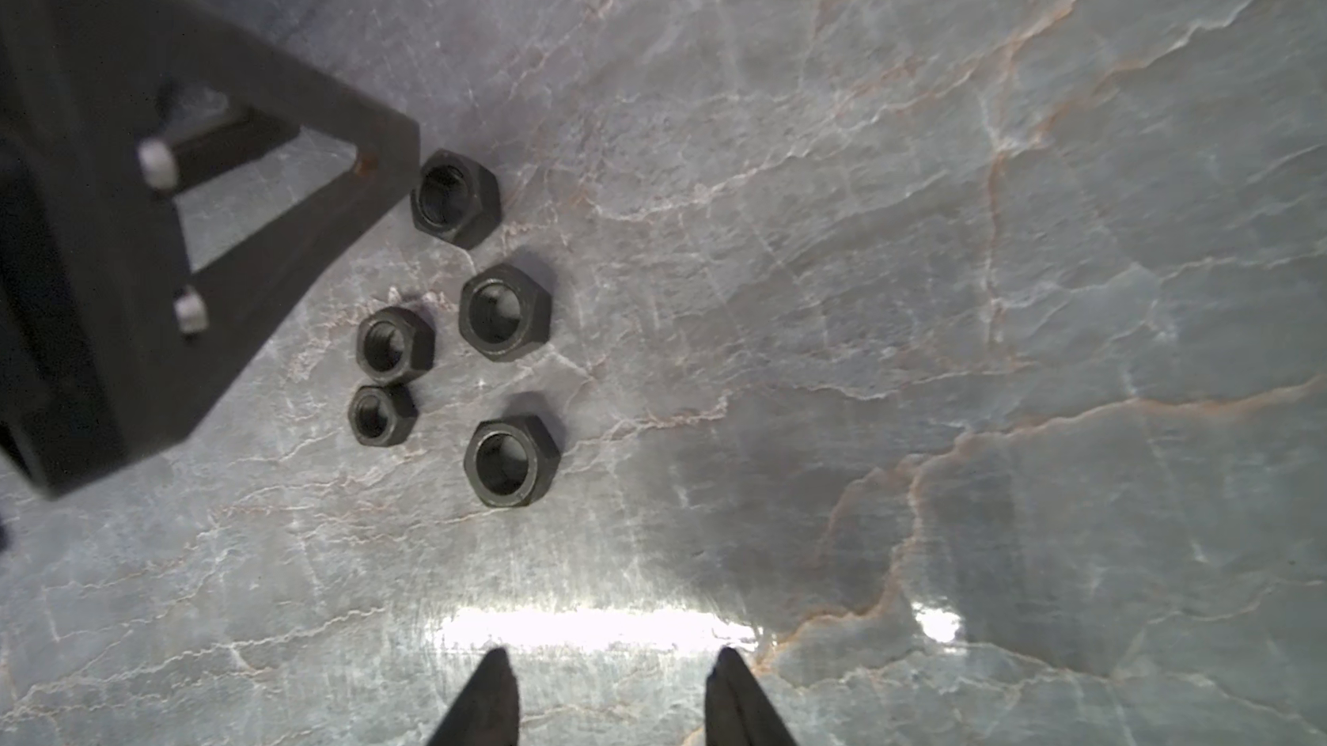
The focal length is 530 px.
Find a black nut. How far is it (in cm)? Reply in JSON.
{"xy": [509, 454], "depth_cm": 16.0}
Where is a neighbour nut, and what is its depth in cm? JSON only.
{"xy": [383, 410], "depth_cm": 17.3}
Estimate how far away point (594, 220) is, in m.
0.15
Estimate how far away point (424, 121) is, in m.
0.17
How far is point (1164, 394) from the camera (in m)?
0.12
